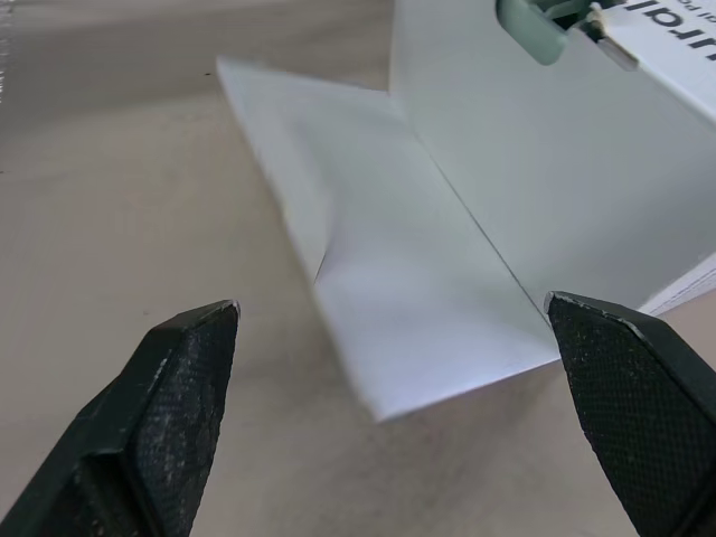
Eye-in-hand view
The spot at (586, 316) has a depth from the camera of 84 millimetres.
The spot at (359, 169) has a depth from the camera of 174 millimetres.
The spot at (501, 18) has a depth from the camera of 132 millimetres.
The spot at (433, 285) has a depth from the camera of 146 millimetres.
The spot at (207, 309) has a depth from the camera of 90 millimetres.
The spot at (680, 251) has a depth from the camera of 102 millimetres.
